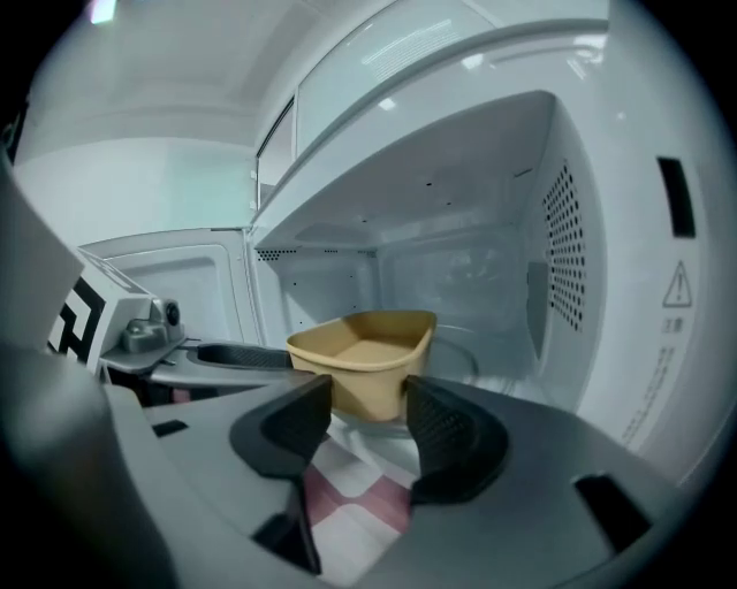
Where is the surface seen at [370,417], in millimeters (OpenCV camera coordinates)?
(1, 81, 98)

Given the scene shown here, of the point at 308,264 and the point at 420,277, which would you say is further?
the point at 420,277

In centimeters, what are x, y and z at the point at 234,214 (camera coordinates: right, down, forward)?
(-120.7, -70.2, 125.2)

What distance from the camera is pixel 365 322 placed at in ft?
0.694

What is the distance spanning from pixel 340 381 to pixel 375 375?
0.023m

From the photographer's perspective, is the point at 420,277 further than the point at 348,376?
Yes

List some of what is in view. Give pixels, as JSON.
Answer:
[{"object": "glass plate", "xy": [468, 345]}]

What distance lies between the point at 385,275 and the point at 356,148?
1.086 feet

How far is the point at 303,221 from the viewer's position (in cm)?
14.0

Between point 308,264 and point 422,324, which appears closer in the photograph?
point 422,324

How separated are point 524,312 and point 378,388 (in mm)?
268

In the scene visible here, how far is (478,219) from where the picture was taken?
8.42 inches

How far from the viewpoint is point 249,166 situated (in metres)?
1.296

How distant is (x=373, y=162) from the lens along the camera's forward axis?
0.226ft

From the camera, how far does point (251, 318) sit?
204mm

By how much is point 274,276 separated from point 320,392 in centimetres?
19.1

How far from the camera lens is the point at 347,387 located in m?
0.099

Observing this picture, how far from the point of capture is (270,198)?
0.457 feet
